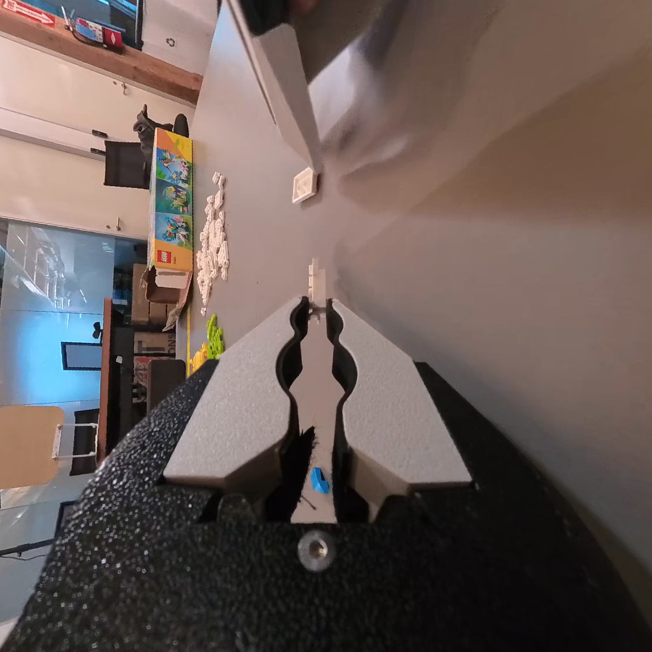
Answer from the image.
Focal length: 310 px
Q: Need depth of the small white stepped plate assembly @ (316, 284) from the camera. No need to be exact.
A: approximately 15 centimeters
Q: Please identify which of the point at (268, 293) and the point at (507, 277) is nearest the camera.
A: the point at (507, 277)
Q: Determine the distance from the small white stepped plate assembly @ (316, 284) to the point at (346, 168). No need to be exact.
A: approximately 6 centimeters
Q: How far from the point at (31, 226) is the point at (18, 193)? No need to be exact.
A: approximately 36 centimeters
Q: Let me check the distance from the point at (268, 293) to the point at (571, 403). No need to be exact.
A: approximately 20 centimeters
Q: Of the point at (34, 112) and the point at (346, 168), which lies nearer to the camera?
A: the point at (346, 168)
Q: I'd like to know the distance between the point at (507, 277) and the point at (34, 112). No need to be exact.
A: approximately 521 centimeters
